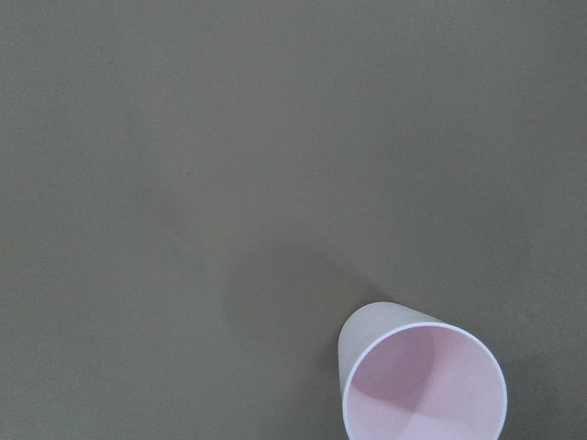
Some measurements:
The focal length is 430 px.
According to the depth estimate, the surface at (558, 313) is 28.2 centimetres from the camera.
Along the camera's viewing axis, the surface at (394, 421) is 25.0 centimetres out.
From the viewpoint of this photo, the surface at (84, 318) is 26.7 centimetres away.
